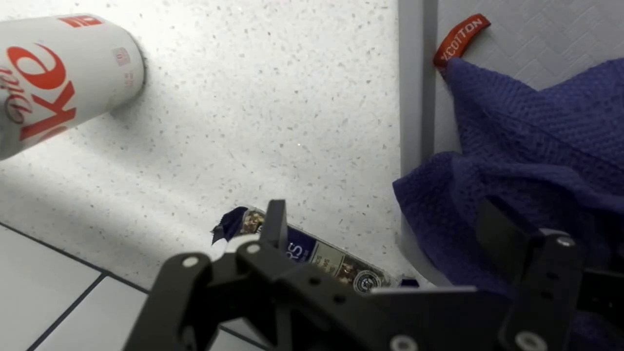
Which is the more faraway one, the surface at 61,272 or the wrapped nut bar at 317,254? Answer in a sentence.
That's the surface at 61,272.
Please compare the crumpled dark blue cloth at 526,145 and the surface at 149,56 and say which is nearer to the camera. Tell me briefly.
Closer: the crumpled dark blue cloth at 526,145
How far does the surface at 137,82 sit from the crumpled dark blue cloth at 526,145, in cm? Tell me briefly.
Roughly 22.2 cm in a straight line.
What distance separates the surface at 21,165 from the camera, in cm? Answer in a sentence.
It's roughly 29.0 cm from the lens.
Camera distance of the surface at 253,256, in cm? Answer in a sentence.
It's roughly 10.9 cm from the lens.
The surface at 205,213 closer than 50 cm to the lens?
Yes.
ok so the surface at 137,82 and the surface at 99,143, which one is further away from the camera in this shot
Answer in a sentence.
The surface at 99,143 is further away.
